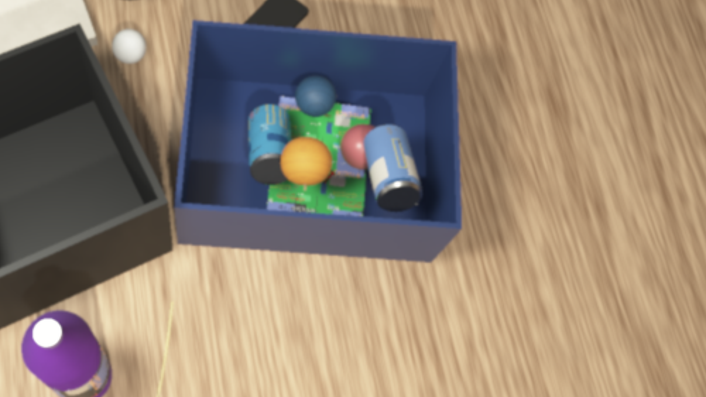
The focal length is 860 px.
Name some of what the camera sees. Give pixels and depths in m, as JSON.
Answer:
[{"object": "box", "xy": [17, 9], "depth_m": 1.382}]

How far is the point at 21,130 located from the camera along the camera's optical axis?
4.380 feet

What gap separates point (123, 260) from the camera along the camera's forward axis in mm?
1231

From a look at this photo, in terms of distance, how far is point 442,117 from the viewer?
4.405ft

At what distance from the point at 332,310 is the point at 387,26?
1.702 feet

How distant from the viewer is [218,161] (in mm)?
1373

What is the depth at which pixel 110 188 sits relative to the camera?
4.353 ft

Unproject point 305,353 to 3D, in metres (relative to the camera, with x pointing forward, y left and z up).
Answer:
(1.292, 0.071, -0.234)

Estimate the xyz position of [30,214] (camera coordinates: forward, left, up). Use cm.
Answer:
(129.0, 50.1, -2.4)

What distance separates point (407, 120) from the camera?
145.5 centimetres

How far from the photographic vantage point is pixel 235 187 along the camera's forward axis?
53.65 inches

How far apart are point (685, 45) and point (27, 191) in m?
1.164

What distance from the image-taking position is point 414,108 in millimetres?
1465

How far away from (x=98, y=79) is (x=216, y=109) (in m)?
0.266

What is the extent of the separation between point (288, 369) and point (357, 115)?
16.96 inches
